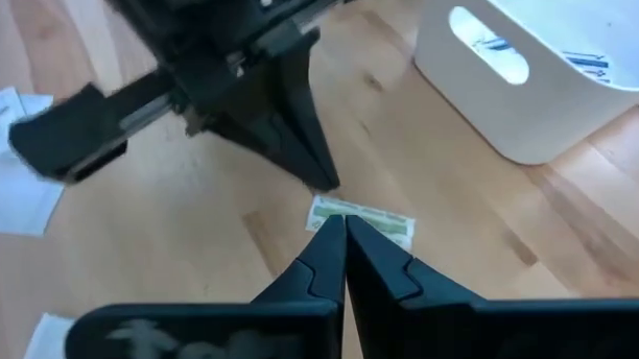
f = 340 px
- How far is pixel [218, 124] from pixel [183, 47]?
1) 0.02 m
2) 0.04 m
- 2) 0.04 m
- how far away is pixel [609, 134] from the camera in this shot
1) 0.12 m
2) 0.23 m
- 2) 0.23 m
- Pixel [183, 47] — depth?
1) 0.14 m
2) 0.07 m
3) 0.03 m
4) 0.01 m
- 1) 0.14 m
- Pixel [9, 267] — depth?
1) 0.30 m
2) 0.47 m
3) 0.19 m
- 3) 0.19 m
- From the camera, how far is pixel [218, 124]?
1) 0.17 m
2) 0.05 m
3) 0.31 m
4) 0.10 m
- 1) 0.17 m
